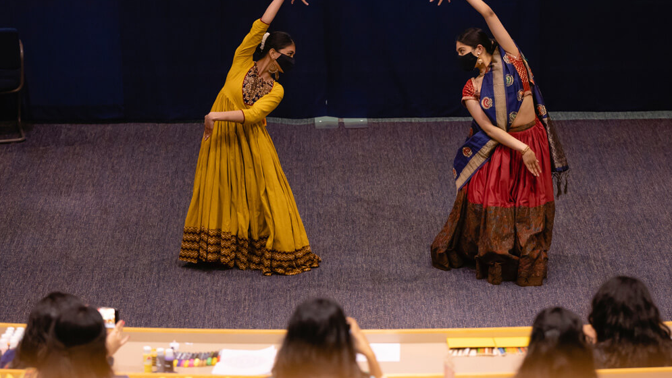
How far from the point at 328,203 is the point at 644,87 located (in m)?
3.75

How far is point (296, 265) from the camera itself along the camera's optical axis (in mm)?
9126

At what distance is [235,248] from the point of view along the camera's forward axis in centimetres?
910

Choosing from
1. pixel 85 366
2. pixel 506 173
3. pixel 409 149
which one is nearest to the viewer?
pixel 85 366

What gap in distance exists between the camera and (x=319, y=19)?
13.2m

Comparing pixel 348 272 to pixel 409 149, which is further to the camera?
pixel 409 149

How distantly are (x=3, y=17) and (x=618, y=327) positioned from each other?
8.88 m

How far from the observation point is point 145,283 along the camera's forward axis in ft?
29.5

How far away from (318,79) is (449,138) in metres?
1.18

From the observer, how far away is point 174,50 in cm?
1342

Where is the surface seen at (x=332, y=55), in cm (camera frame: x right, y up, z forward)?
(-3, 101, 1347)

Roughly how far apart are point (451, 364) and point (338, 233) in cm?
501

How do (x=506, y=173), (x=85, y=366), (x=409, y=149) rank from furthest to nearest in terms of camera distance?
(x=409, y=149), (x=506, y=173), (x=85, y=366)

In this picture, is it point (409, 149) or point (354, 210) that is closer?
point (354, 210)

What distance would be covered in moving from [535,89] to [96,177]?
13.4ft

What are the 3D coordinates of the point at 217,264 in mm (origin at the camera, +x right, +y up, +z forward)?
(-616, -396, 9337)

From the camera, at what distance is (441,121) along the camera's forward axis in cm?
1370

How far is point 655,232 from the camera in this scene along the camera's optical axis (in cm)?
994

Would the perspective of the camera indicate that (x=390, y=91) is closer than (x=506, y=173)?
No

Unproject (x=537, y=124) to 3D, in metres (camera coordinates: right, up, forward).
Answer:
(0.98, 0.31, 8.66)

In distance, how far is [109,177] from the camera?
11.6m

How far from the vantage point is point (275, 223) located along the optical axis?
892 centimetres

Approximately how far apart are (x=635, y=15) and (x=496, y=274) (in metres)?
4.97
